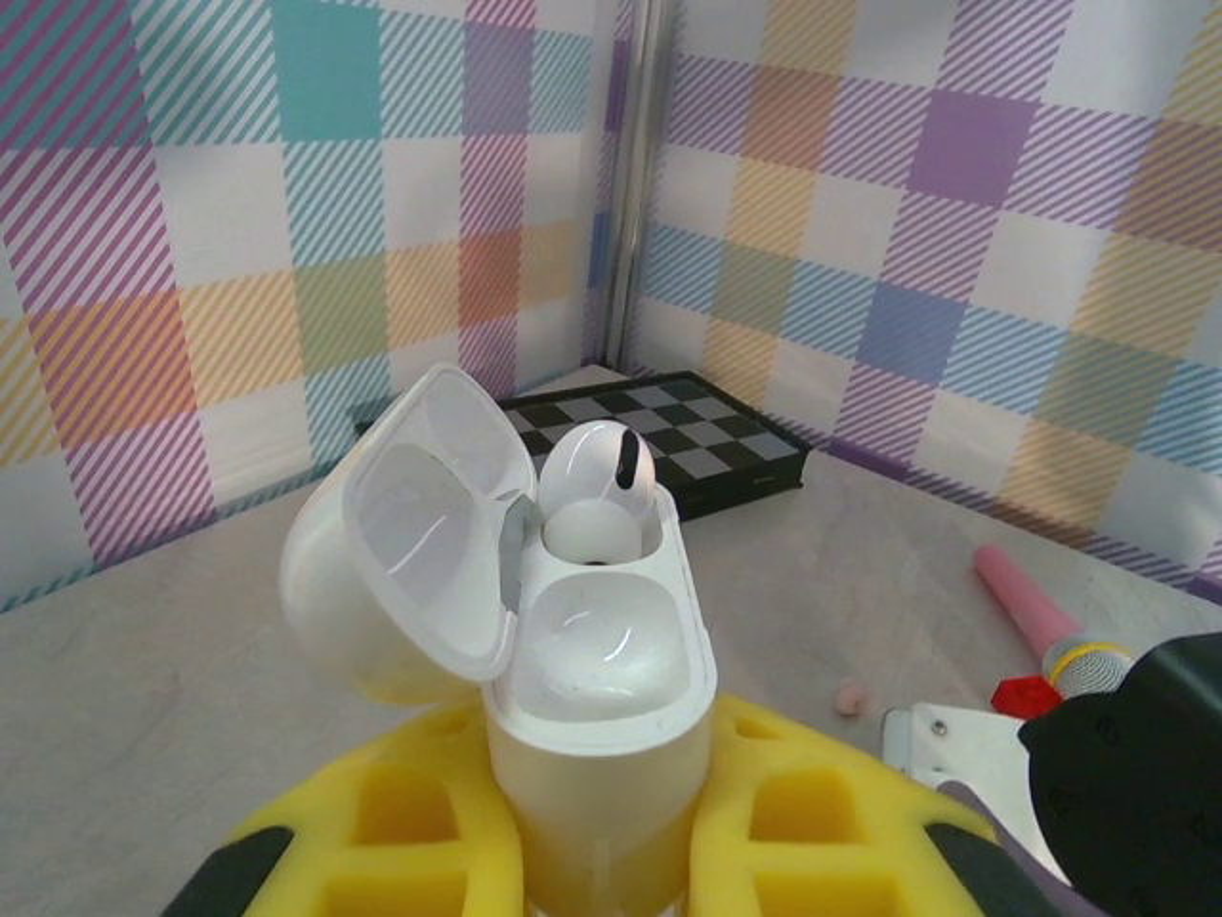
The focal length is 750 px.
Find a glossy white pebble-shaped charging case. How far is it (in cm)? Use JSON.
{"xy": [602, 660], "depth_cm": 7.0}
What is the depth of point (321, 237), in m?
0.57
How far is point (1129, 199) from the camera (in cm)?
61.7
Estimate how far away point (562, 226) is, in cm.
81.1
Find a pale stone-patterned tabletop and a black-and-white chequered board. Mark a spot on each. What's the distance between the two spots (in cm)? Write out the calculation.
Pale stone-patterned tabletop: pixel (230, 631), depth ≈ 45.6 cm
Black-and-white chequered board: pixel (688, 436), depth ≈ 66.6 cm
Offset in the image plane ≈ 32.9 cm
Depth offset = 66.6 − 45.6 = 21.0 cm
Straight-line distance = √(offset in the image plane² + depth offset²) = √(32.9² + 21.0²) = 39.0 cm
